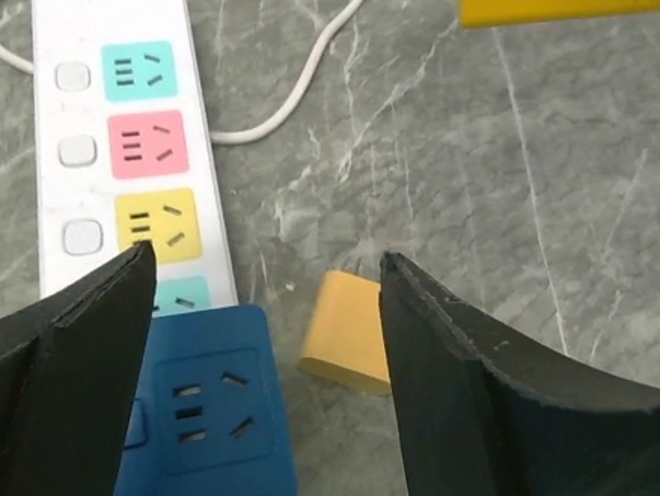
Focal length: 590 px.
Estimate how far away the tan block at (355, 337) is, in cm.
25.9
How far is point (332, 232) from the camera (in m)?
0.304
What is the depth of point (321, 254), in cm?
29.8
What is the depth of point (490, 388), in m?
0.070
